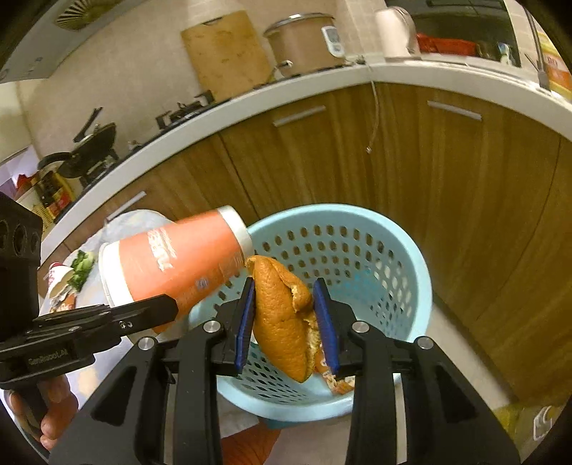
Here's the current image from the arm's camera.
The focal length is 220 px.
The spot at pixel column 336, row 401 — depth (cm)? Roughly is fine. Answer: Somewhere near 13 centimeters.
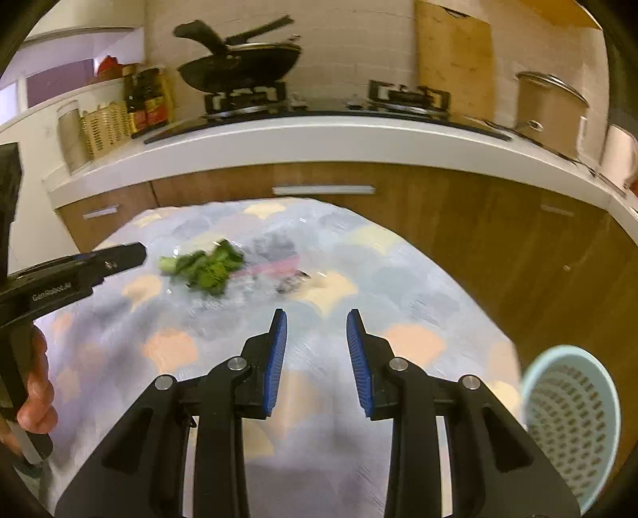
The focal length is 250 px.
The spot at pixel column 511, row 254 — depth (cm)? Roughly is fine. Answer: Somewhere near 41 centimeters.
